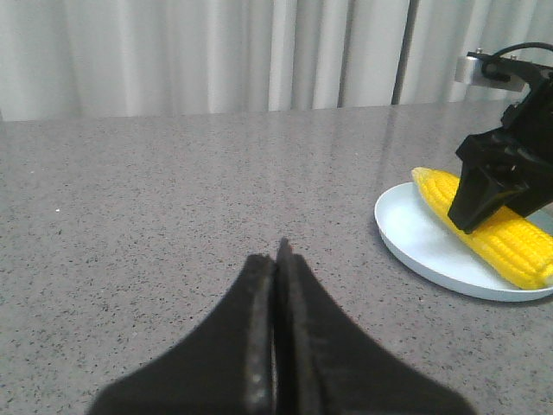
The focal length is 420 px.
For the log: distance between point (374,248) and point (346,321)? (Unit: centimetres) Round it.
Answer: 33 centimetres.
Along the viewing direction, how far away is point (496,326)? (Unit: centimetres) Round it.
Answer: 32 centimetres.
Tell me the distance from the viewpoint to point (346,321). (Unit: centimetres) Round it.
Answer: 8 centimetres.
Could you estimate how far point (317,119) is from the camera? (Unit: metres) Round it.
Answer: 0.72 metres.
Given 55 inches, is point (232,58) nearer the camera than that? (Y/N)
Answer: Y.
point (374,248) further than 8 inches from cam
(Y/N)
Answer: Y.
